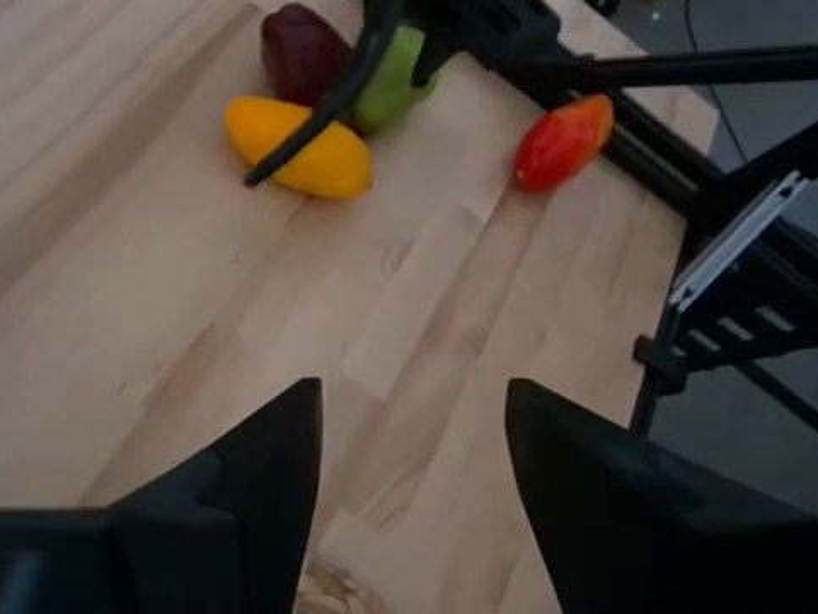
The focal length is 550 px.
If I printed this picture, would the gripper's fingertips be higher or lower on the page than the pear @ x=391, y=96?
In the picture, the gripper's fingertips appear lower than the pear @ x=391, y=96.
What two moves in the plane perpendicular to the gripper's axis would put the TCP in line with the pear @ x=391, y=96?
It's 0.5 centimeters to the right and 6.7 centimeters up.
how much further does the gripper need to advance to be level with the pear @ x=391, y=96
Something like 37.7 centimeters.
